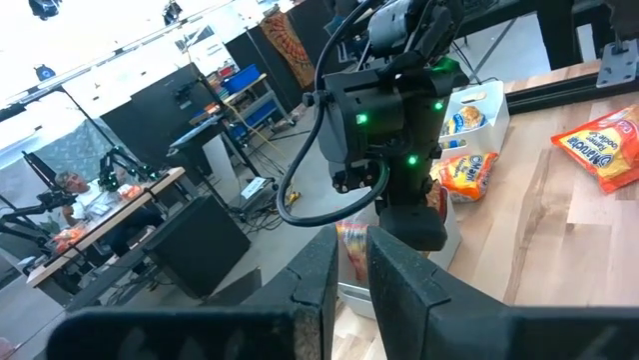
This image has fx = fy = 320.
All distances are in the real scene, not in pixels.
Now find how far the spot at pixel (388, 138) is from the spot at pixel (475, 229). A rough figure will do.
0.27 m
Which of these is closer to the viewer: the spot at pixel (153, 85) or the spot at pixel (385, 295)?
The spot at pixel (385, 295)
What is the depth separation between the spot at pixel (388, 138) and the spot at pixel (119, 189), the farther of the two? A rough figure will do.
2.40 m
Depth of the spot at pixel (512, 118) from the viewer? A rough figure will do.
0.67 m
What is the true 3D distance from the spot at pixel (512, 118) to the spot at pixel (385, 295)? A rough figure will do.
0.72 m
